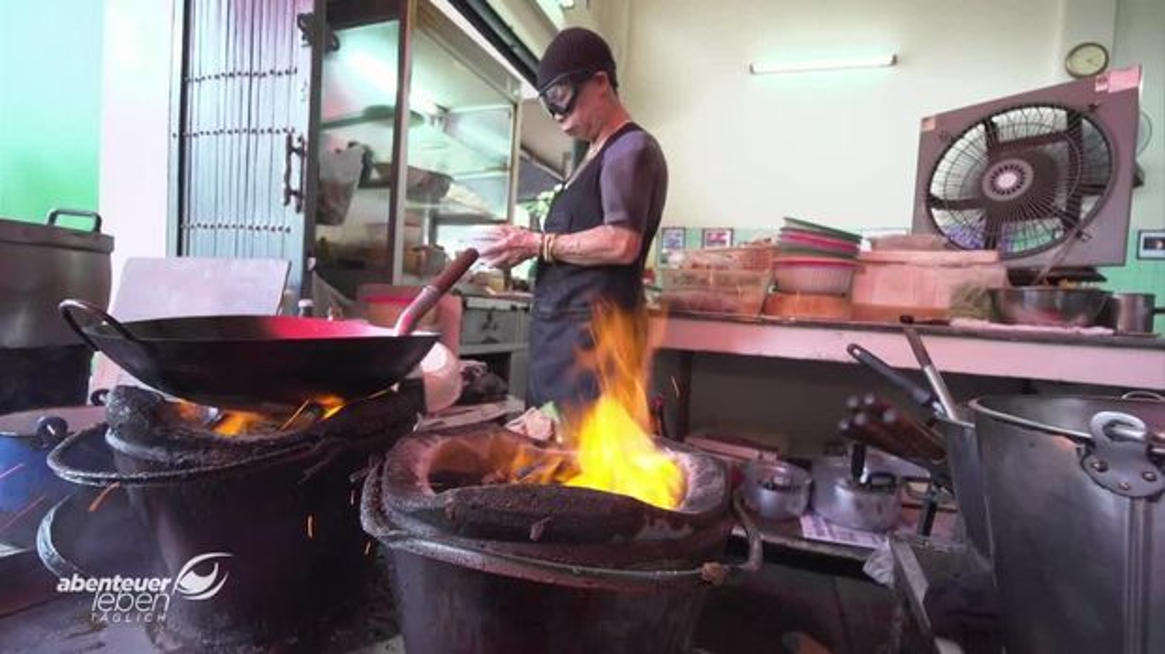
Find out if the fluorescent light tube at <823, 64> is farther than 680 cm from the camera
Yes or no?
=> no
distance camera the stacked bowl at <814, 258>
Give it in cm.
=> Relative to the camera, the stacked bowl at <814, 258> sits at a depth of 202.1 cm.
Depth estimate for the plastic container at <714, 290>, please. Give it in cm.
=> Along the camera's viewing axis, the plastic container at <714, 290> is 211.8 cm out.
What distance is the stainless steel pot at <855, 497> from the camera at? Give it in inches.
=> Along the camera's viewing axis, the stainless steel pot at <855, 497> is 77.9 in out.
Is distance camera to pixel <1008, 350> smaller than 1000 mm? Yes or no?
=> no
